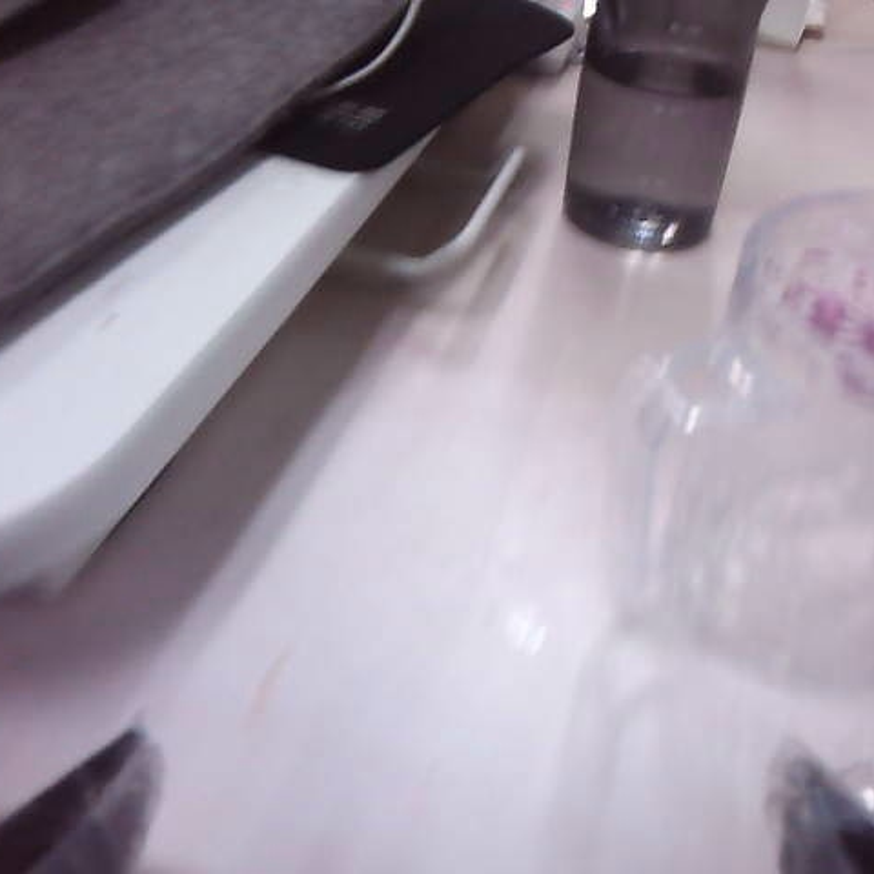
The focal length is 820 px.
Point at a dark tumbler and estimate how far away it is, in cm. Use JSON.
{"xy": [654, 119], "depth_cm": 35.0}
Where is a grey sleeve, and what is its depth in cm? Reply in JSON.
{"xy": [73, 155], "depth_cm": 24.2}
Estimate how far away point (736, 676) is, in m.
0.217
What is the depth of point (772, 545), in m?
0.252
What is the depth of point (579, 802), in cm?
19.1
